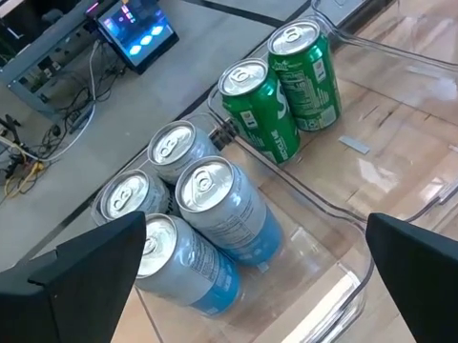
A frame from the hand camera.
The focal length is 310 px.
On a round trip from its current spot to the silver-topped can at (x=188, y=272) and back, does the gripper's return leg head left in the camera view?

No

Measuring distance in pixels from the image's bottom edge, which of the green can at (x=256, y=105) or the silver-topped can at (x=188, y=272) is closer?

The silver-topped can

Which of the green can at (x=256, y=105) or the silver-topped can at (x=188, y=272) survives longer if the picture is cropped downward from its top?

The silver-topped can

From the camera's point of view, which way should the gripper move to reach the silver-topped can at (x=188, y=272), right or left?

Left

